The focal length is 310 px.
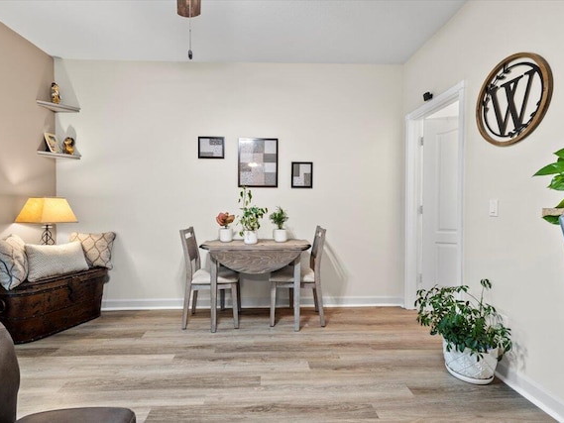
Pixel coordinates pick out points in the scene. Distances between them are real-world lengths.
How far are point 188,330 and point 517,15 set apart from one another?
3.22 meters

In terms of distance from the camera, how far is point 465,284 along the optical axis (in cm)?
233

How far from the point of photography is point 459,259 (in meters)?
2.37

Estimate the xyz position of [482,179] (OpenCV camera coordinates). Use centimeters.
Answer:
(136, -22, 216)

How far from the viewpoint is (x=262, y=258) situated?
2.69 meters

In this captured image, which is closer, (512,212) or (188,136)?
(512,212)

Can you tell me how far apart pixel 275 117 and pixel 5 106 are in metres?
2.40

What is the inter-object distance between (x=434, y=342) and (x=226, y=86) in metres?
3.07

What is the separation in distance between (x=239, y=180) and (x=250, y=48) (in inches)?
50.7

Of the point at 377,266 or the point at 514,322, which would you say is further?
the point at 377,266

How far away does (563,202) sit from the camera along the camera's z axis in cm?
111

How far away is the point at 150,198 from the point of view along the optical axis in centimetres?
324

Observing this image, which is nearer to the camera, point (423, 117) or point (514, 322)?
point (514, 322)

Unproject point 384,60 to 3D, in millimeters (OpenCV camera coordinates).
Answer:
(1061, -1574, 3269)

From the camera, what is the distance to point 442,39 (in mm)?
2628

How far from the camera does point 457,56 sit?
7.98ft

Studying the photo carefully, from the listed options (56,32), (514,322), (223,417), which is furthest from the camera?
(56,32)

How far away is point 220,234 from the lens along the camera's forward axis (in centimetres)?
306

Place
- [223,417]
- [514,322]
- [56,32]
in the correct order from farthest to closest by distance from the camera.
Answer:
[56,32], [514,322], [223,417]

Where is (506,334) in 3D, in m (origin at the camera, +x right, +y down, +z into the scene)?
(1.36, 0.75, 1.93)

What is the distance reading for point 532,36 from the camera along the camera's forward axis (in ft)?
5.81

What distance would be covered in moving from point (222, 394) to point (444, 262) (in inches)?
94.1

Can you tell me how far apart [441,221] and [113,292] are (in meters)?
3.44
